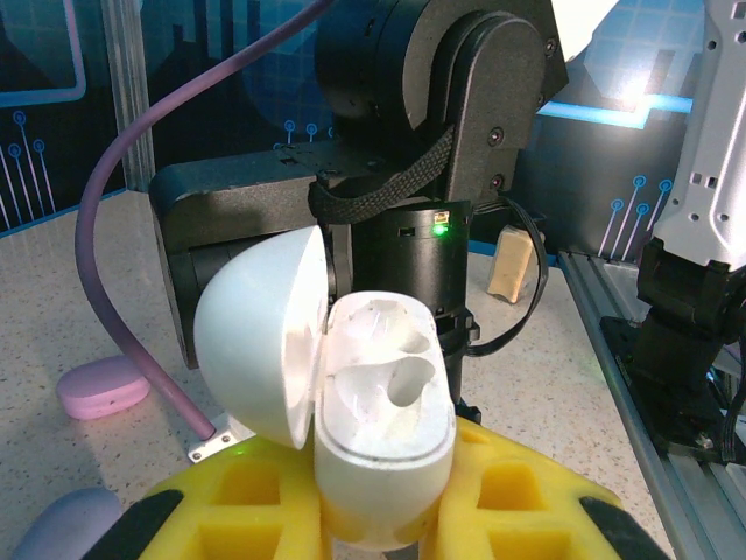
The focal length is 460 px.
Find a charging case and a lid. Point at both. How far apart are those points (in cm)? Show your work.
Charging case: at (361, 368), depth ≈ 6.9 cm
Lid: at (260, 315), depth ≈ 5.7 cm
Gap in the image plane ≈ 1.5 cm
Depth gap = 6.9 - 5.7 = 1.2 cm
Straight-line distance = sqrt(gap in the image plane^2 + depth gap^2) = sqrt(1.5^2 + 1.2^2) = 1.9 cm
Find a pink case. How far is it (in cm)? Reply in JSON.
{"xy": [101, 387], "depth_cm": 31.4}
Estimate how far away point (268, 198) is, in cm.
14.5
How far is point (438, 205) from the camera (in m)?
0.172
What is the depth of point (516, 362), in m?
0.439
